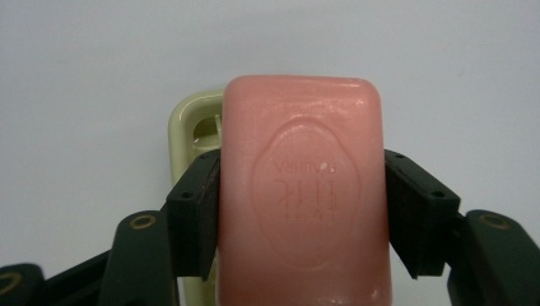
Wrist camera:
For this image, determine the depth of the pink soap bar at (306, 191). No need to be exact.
8 cm.

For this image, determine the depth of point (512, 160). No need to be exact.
18 cm.

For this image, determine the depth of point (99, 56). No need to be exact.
19 cm.

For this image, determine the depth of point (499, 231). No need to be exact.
6 cm.

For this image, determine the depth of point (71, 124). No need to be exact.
17 cm.

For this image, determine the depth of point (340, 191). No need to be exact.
8 cm.

